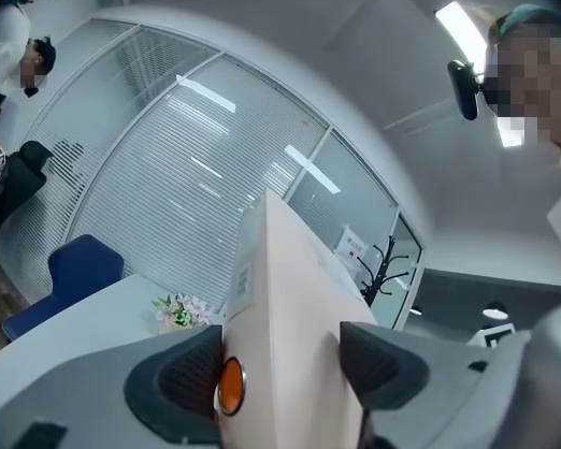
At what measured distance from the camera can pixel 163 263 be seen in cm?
74.0

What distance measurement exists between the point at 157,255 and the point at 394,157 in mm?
2281

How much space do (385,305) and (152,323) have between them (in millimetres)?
1967

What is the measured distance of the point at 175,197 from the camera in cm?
79.1

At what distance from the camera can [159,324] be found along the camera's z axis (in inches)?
15.46

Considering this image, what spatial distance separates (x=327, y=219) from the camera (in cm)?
114.1

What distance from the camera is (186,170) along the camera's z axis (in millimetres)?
820

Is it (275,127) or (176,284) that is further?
(275,127)

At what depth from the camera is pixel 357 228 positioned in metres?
1.247

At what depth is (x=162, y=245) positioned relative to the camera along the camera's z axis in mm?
747

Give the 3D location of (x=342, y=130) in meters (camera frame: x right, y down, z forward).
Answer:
(0.527, -0.818, 1.261)

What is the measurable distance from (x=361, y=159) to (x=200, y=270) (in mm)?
1504

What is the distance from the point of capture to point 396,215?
146.3cm

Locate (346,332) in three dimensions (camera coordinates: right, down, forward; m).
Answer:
(0.041, 0.065, 0.081)

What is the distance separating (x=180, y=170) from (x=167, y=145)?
18.0 centimetres

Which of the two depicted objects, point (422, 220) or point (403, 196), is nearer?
point (403, 196)

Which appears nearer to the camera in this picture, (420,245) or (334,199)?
(334,199)
